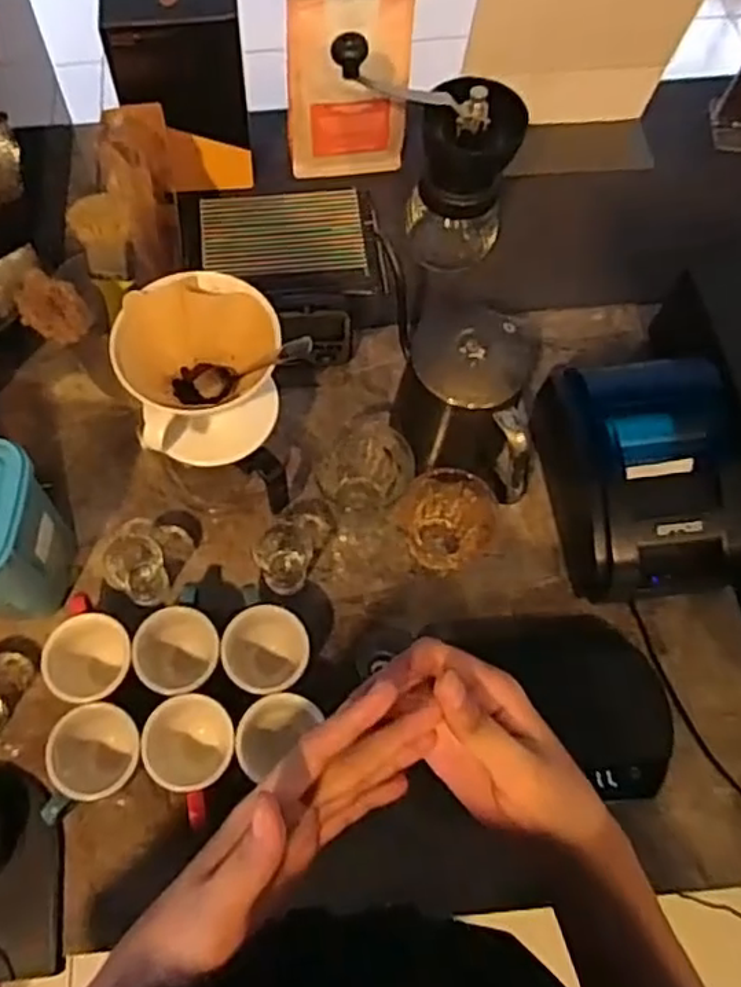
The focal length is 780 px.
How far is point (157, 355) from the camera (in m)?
0.53
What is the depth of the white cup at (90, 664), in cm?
60.7
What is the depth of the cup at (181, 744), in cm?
57.8
